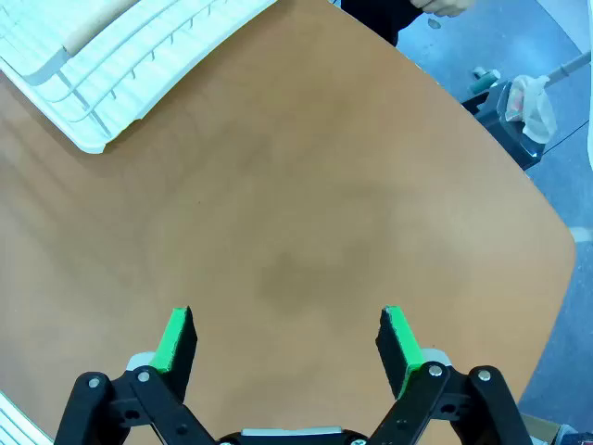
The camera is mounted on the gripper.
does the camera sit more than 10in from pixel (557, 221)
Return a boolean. true
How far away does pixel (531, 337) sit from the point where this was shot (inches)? about 13.9in
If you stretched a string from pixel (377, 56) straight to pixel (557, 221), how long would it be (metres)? about 0.343m
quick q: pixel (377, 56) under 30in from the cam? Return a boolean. true
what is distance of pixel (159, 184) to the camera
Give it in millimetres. about 294mm
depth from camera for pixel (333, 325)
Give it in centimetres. about 30.9cm
